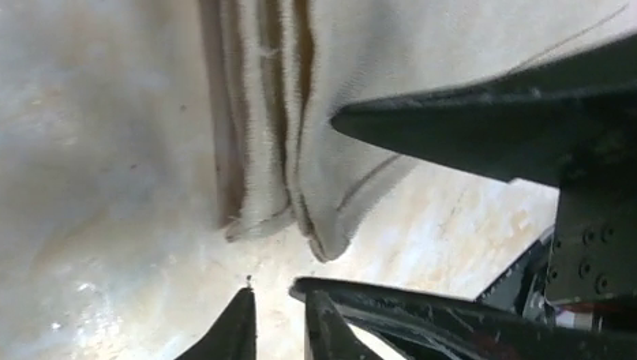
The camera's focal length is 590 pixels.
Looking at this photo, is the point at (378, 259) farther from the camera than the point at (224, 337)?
yes
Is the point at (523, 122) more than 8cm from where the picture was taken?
yes
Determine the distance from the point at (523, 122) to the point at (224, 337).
9.7cm
